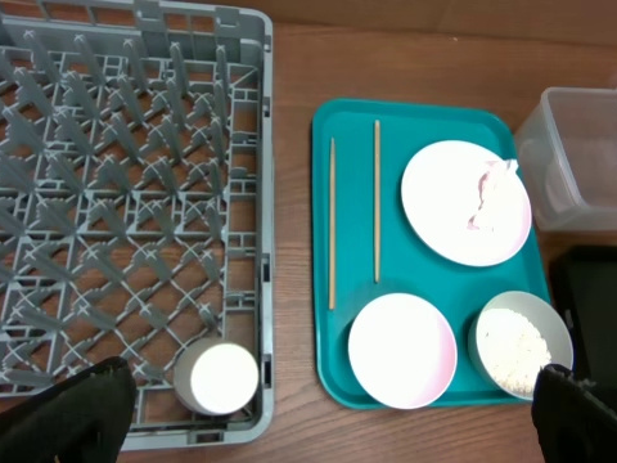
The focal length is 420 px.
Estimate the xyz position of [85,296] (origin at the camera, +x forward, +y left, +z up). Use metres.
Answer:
(0.442, 0.228, -0.067)

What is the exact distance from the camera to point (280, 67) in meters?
0.62

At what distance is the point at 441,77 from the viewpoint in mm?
653

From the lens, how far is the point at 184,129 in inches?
21.68

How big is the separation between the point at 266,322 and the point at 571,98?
51.1 cm

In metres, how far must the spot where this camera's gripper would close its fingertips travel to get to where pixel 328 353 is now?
0.39

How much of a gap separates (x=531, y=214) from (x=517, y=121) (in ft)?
0.58

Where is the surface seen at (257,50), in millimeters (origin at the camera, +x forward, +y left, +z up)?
(562, 67, 241)

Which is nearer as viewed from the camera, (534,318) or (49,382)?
(49,382)

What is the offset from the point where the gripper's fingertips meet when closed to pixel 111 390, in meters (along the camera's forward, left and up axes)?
(-0.006, 0.046, 0.001)

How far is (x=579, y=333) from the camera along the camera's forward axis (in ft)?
1.59

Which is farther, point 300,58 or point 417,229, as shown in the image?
point 300,58

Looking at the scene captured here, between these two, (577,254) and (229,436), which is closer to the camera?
(229,436)

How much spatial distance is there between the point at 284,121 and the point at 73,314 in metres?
0.35

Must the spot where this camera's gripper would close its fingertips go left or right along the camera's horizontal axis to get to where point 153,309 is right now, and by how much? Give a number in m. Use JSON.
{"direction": "left", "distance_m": 0.163}

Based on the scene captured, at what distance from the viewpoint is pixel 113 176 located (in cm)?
47.7

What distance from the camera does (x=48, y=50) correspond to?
0.56 m

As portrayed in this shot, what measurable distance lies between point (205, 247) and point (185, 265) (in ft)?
0.10

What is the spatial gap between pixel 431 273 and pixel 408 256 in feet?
0.12

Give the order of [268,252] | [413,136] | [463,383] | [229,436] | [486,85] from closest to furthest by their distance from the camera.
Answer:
[229,436]
[268,252]
[463,383]
[413,136]
[486,85]

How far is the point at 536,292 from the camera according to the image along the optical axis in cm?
52.5

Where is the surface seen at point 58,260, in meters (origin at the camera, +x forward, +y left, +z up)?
(0.471, 0.272, -0.032)

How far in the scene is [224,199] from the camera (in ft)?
1.69

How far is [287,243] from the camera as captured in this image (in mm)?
519

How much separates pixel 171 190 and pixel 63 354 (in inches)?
7.93

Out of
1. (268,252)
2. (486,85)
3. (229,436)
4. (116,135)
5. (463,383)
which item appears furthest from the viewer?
(486,85)

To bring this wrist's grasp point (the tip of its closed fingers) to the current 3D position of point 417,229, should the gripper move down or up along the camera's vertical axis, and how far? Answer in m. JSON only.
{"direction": "up", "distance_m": 0.037}
